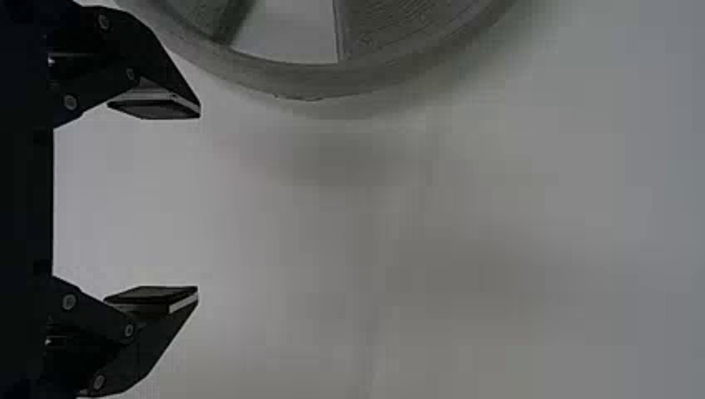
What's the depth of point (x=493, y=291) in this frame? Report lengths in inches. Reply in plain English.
The z-distance from the camera to point (x=493, y=291) is 10.2 in.
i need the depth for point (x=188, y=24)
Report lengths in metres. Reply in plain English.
The estimated depth of point (x=188, y=24) from the camera is 0.202 m.
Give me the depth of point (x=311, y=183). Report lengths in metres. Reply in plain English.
Relative to the camera, point (x=311, y=183) sits at a depth of 0.252 m.
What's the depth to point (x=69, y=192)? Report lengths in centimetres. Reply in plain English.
Point (x=69, y=192) is at a depth of 25.6 cm.
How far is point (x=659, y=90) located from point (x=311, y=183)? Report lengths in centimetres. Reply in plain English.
The distance separating point (x=659, y=90) and point (x=311, y=183) is roughly 24.5 cm.
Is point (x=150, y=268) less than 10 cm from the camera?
no
